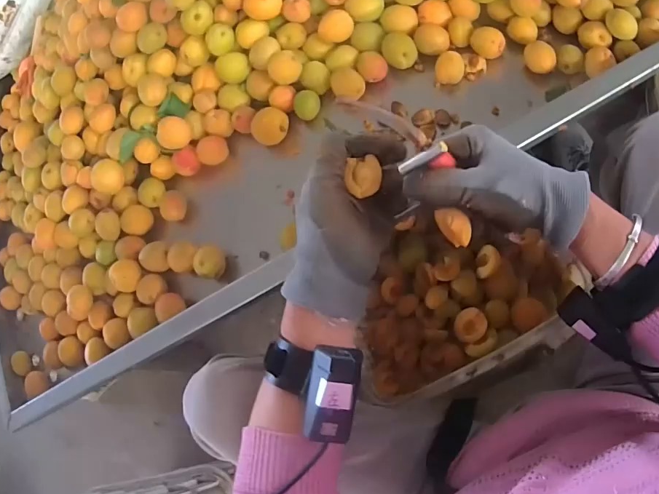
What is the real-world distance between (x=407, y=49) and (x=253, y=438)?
44.0 centimetres

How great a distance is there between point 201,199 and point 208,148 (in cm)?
8.0

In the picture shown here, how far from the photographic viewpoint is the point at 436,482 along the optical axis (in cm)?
37.8

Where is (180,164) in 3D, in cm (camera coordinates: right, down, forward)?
(-19.4, -10.5, 55.3)

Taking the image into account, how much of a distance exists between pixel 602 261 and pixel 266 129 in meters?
0.399

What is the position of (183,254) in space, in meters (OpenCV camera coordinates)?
(-0.173, 0.010, 0.513)

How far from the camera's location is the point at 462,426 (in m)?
0.444

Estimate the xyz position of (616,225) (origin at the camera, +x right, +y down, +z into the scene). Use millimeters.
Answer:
(207, -14, 275)

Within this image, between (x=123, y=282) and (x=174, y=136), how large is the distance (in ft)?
0.637

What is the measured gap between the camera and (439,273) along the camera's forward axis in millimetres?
592

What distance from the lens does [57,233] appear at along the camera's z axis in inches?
21.93

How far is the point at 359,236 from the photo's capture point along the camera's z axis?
1.122 feet

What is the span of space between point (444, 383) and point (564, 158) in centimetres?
51.9

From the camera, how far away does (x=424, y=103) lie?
501 mm

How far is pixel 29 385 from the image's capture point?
53.7cm

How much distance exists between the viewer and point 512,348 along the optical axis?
0.531 meters

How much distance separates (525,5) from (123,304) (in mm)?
612

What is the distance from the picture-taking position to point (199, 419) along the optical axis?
39.7cm
